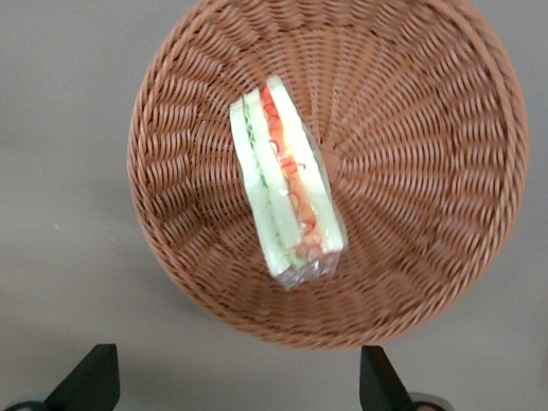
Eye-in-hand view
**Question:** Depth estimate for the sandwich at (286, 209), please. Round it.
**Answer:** ~25 cm.

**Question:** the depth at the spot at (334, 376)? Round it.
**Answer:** ~40 cm.

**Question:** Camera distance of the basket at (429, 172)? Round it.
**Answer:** ~34 cm.

